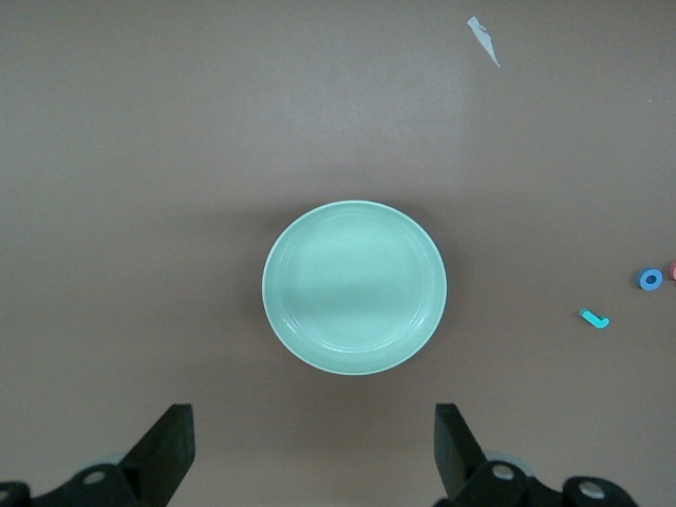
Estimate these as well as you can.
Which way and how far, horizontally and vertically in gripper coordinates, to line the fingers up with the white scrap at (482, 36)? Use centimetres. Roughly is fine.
15 cm to the right, then 26 cm up
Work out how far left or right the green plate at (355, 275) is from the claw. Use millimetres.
25 mm to the right
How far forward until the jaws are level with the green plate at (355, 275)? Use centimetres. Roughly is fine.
30 cm
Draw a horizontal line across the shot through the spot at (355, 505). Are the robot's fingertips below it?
no
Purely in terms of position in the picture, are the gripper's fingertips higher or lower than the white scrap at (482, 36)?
lower
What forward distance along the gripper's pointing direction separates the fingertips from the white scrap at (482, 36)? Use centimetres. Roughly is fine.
26 cm
